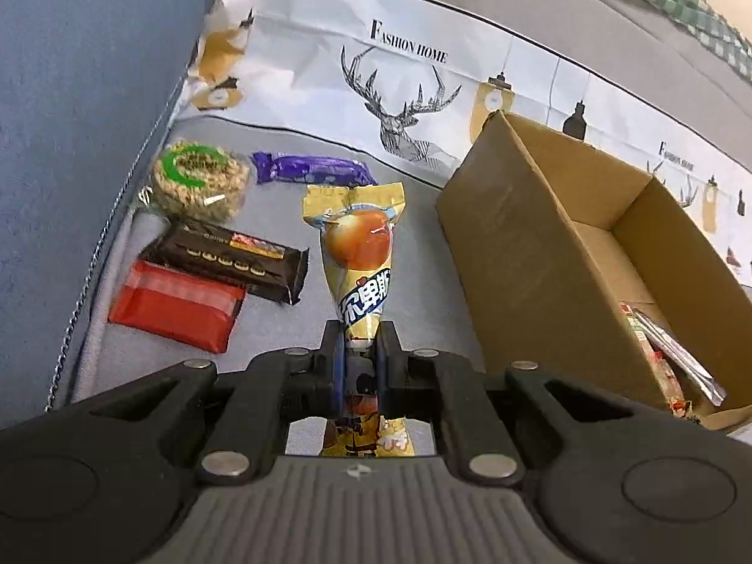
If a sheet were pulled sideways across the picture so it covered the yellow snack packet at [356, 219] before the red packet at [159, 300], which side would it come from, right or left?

Right.

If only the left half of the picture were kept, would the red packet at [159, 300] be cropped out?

No.

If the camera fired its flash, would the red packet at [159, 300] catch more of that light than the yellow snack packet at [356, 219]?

No.

